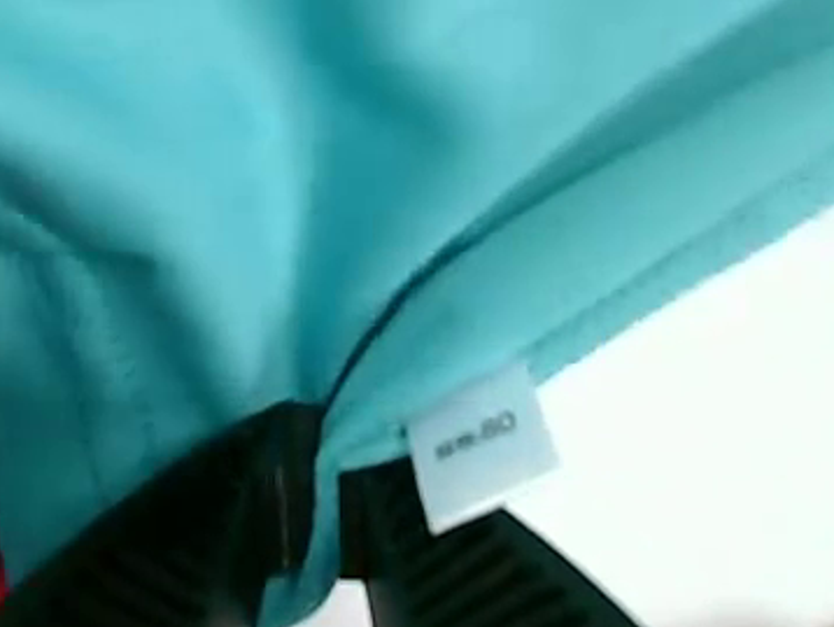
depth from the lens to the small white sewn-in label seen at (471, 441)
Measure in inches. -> 4.5 inches.
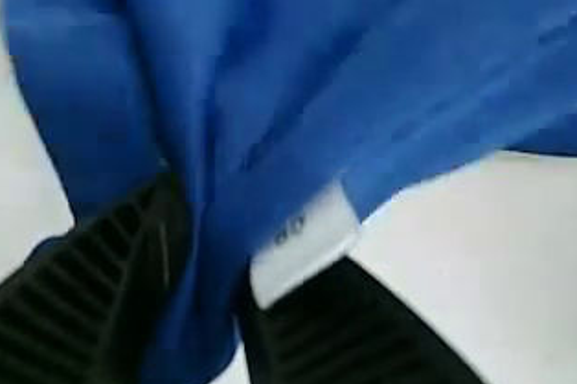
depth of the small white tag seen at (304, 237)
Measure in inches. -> 4.3 inches.
